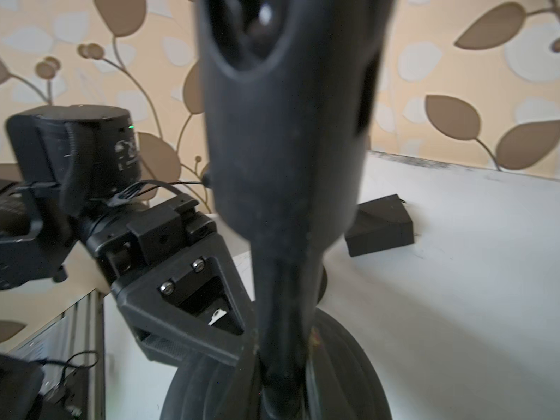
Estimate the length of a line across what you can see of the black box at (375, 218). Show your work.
Physical size ~ 7.8 cm
Edges: (371, 201), (383, 249)
Apparent size = sqrt((383 - 371)**2 + (249 - 201)**2) = 49 px
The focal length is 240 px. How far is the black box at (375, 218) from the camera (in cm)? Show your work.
Depth = focal length * physical size / apparent size = 240 * 7.8 / 49 = 38.2 cm
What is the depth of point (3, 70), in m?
0.419
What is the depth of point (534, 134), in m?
0.370
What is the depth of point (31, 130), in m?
0.170
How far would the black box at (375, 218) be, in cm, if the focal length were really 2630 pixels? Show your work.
Depth = focal length * physical size / apparent size = 2630 * 7.8 / 49 = 418.7 cm
